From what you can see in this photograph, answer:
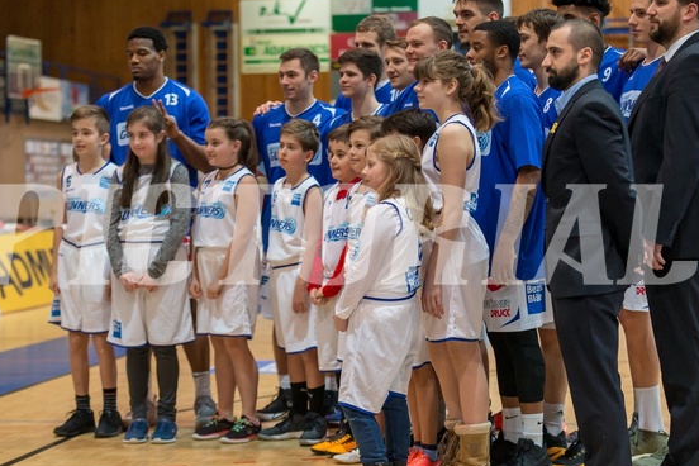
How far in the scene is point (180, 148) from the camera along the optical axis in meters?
6.28

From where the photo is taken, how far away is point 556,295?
404cm

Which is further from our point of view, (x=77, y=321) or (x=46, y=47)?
(x=46, y=47)

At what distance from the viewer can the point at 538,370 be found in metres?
4.77

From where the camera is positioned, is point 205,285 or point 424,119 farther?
point 205,285

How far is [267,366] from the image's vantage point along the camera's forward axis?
28.2ft

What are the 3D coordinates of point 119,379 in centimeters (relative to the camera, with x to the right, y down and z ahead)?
(-173, 110, 797)

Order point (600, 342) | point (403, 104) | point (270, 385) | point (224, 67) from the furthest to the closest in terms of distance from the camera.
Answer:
1. point (224, 67)
2. point (270, 385)
3. point (403, 104)
4. point (600, 342)

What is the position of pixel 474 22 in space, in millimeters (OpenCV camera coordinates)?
(647, -1095, 5521)

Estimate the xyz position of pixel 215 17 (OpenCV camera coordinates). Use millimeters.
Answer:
(-2783, -4496, 22101)

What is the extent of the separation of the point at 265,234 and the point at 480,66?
222 cm

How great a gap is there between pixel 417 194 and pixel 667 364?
123 cm

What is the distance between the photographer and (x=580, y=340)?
13.1ft

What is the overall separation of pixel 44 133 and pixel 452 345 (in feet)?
60.7

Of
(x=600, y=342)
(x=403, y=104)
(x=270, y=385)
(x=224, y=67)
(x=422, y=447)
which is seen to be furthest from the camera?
(x=224, y=67)

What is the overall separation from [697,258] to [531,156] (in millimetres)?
894

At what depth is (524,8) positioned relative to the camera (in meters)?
20.9

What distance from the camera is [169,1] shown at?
22.4m

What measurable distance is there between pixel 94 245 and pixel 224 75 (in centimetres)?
1635

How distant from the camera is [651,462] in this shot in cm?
480

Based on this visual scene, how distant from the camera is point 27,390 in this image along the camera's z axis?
7.58 m

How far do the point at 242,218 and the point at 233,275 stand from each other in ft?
1.04

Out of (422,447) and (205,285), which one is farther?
(205,285)
